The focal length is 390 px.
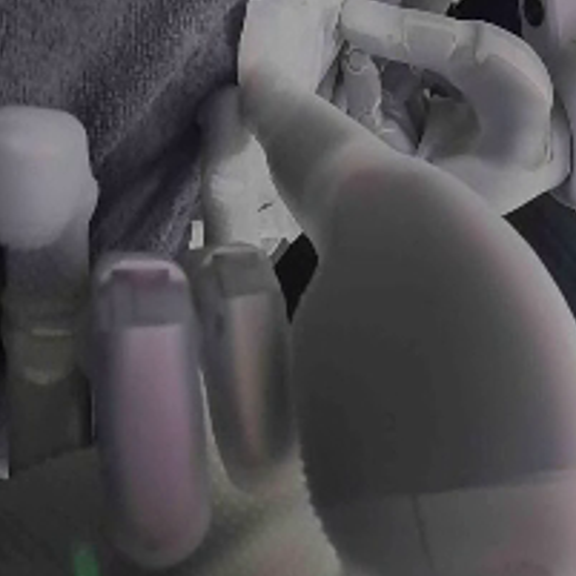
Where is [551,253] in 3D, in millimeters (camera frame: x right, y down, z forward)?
(1101, -83, 1397)

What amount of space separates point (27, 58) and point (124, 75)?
0.023 meters

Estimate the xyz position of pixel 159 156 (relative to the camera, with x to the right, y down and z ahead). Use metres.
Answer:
(-0.041, -0.033, 0.115)

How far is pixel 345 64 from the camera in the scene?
174mm

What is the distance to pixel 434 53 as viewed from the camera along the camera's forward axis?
158 millimetres

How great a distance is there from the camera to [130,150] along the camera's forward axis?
97mm

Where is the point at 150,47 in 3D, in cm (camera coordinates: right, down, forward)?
(-3.1, -4.2, 7.5)

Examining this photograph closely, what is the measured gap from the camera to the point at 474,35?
149 mm

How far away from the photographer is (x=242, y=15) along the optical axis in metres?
0.104

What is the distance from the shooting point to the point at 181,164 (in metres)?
0.132

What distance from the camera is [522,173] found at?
183 millimetres

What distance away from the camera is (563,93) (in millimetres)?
178

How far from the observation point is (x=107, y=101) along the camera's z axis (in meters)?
0.075

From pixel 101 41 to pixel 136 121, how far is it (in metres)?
0.021
